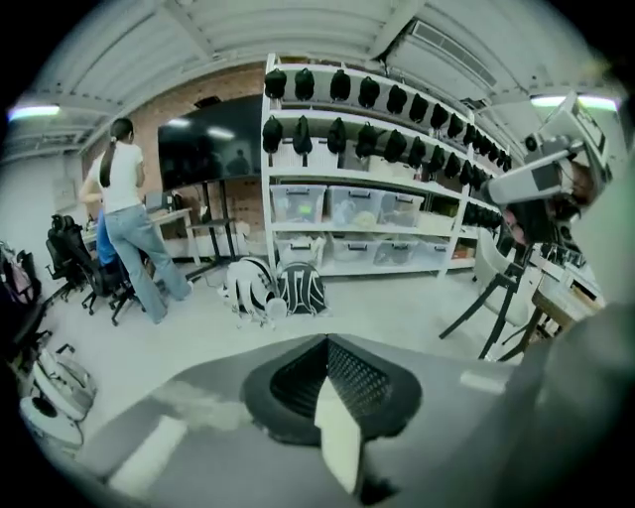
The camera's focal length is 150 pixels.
(1) Of the spot at pixel (281, 237) and the spot at pixel (215, 245), which has the smaller depth?
Solution: spot at pixel (281, 237)
(2) Is the spot at pixel (230, 346) more distant from the camera than 20 inches? Write 1 for yes and 0 for no.
Solution: 1
(3) Who's farther from the camera here, the spot at pixel (202, 286) or the spot at pixel (298, 210)?
Solution: spot at pixel (202, 286)
